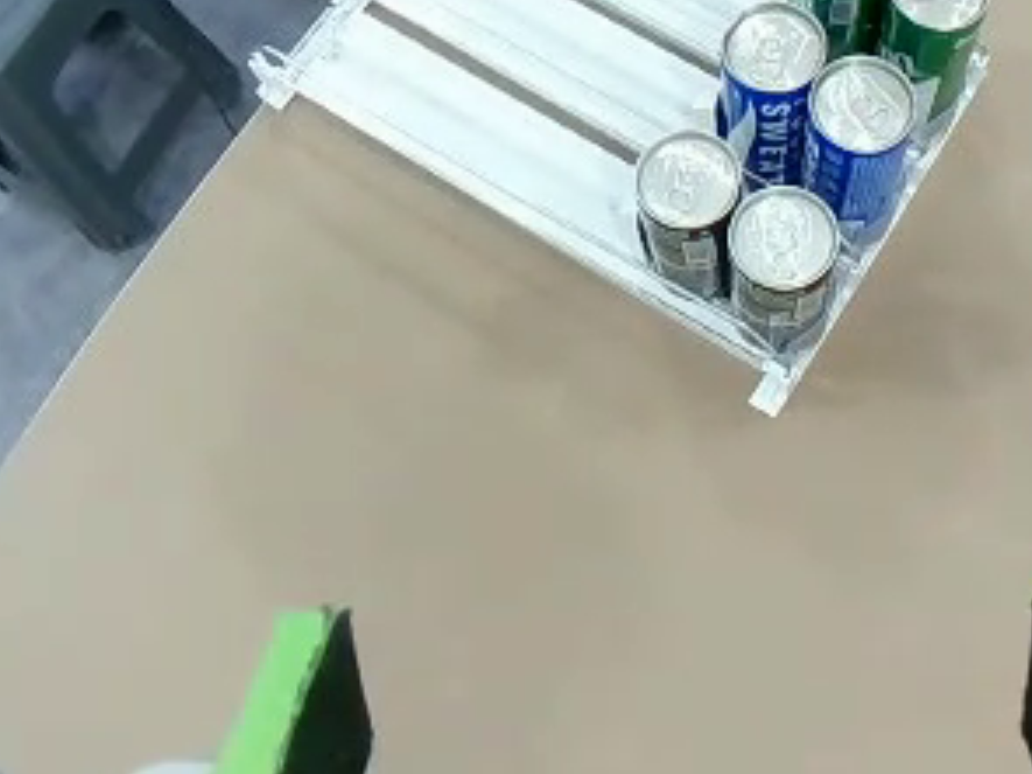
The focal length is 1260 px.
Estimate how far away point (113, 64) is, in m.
1.78
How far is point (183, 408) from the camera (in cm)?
69.4
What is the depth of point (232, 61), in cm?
181.8
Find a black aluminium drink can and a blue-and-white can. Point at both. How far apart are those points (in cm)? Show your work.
Black aluminium drink can: pixel (687, 169), depth ≈ 60.2 cm
Blue-and-white can: pixel (774, 47), depth ≈ 60.6 cm
Gap across the image ≈ 7.3 cm
Depth gap = 60.6 - 60.2 = 0.4 cm
Straight-line distance = √(gap across the image² + depth gap²) = √(7.3² + 0.4²) = 7.3 cm
